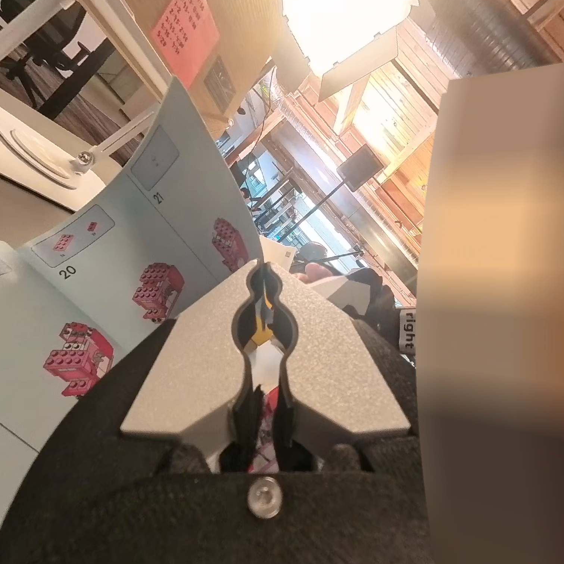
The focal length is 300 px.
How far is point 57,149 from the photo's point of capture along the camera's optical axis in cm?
38.0

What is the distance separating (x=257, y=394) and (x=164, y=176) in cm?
16.0

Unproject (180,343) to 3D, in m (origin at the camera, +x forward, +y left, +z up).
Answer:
(0.084, 0.030, -0.018)

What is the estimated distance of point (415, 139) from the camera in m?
4.091

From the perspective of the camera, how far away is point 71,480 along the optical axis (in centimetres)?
5.2

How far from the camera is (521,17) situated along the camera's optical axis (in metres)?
1.954

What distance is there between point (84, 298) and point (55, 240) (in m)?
0.042

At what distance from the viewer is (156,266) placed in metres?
0.188

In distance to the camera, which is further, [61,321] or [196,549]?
[61,321]

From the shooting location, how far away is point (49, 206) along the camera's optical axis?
0.274 m

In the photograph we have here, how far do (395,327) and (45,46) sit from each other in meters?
3.265

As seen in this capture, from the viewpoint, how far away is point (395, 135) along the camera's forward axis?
510.4 centimetres

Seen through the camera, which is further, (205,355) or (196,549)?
(205,355)

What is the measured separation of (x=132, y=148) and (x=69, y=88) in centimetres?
278.3

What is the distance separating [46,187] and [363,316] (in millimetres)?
323

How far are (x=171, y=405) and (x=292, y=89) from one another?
3.179 feet

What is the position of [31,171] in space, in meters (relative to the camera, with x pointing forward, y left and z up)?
(0.288, 0.247, 0.107)

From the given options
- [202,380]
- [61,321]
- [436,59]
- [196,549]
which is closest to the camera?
[196,549]

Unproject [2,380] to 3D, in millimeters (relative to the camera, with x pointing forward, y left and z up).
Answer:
(125, 124, -44)

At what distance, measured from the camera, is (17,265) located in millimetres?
179

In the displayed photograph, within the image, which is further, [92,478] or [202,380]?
[202,380]

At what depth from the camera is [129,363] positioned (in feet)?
0.253

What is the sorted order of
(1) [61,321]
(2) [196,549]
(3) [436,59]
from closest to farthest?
(2) [196,549]
(1) [61,321]
(3) [436,59]
